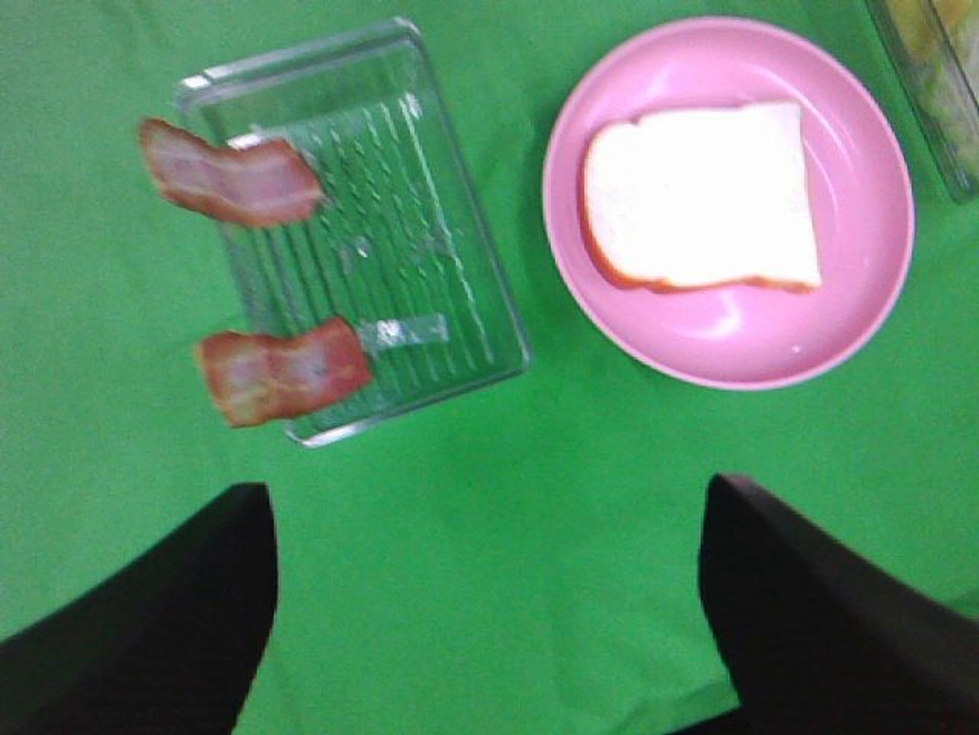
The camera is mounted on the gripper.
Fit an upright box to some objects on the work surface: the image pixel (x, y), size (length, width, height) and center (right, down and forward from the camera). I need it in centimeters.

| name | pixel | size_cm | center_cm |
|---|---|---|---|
| pink plate | [858, 182] | [20.9, 20.8, 3.5] | [13.6, -9.4, 44.1] |

